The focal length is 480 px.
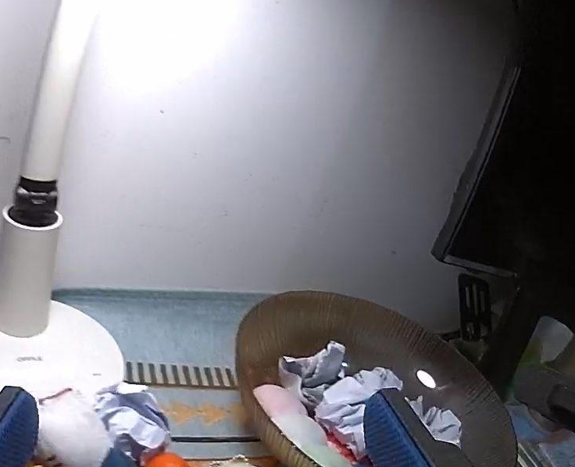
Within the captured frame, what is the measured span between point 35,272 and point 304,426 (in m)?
0.231

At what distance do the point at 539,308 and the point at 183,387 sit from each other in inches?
17.10

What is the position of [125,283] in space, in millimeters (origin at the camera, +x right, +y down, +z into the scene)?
(-157, 49, 447)

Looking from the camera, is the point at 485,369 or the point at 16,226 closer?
the point at 16,226

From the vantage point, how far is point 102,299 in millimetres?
438

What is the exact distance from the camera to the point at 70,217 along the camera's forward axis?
397 millimetres

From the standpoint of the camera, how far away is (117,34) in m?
0.348

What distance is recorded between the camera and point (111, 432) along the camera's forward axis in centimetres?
26.7

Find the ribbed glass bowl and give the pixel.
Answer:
(474, 390)

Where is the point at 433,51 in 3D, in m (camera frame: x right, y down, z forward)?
(0.161, -0.192, 0.469)

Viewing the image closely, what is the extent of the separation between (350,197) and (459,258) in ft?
0.432

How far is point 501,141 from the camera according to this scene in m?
0.410

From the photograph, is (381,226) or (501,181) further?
(381,226)

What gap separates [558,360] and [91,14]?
645 mm

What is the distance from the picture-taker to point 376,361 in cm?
49.7

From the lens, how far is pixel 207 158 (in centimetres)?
42.7

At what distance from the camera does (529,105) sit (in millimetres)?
403

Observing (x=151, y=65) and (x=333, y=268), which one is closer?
(x=151, y=65)
